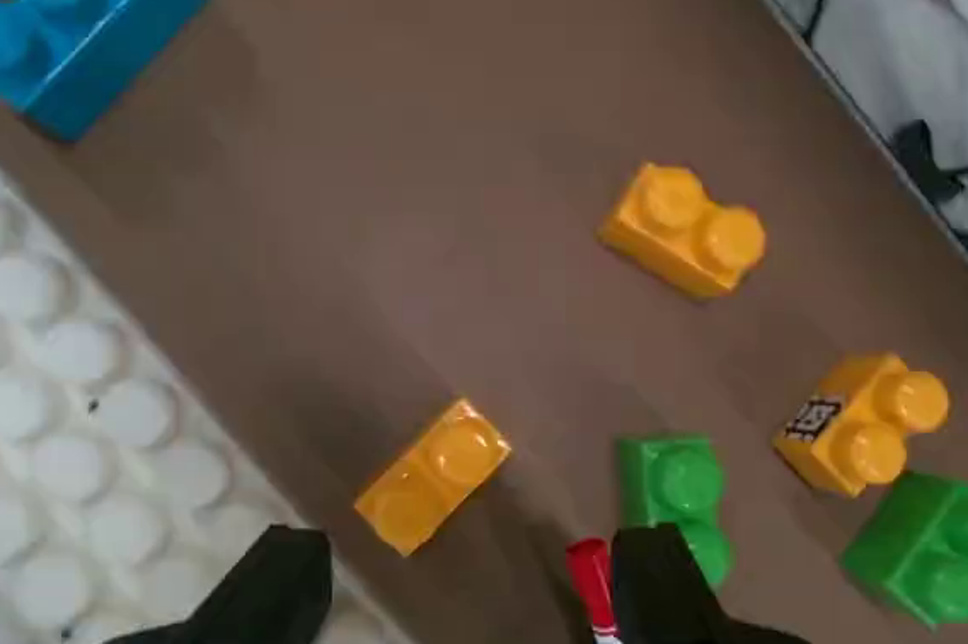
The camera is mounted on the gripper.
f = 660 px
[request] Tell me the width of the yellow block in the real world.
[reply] 0.032 m
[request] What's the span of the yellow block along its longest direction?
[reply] 0.060 m
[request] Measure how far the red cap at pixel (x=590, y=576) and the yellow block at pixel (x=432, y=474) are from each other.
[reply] 0.074 m
